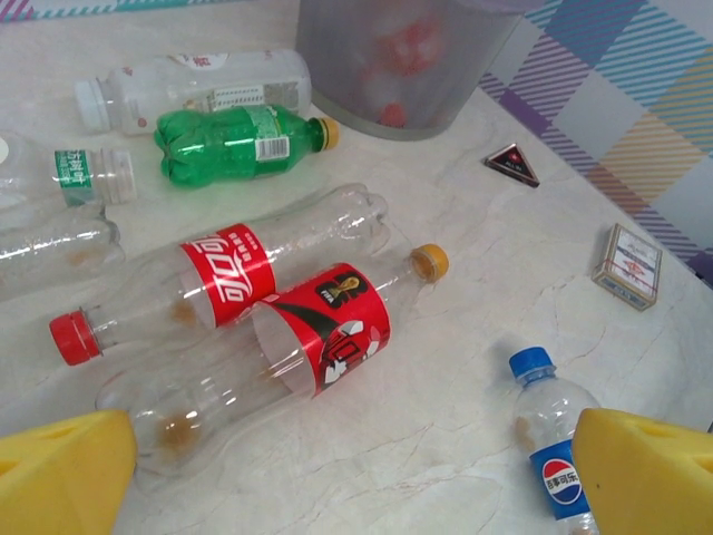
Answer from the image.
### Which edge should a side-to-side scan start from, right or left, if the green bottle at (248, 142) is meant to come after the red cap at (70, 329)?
left

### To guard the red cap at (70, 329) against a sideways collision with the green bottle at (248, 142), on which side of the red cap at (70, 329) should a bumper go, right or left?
right

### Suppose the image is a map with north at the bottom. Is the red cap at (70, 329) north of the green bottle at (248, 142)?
yes

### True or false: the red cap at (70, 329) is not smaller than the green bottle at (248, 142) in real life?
false

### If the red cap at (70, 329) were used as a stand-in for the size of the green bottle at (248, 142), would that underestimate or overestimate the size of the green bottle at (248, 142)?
underestimate

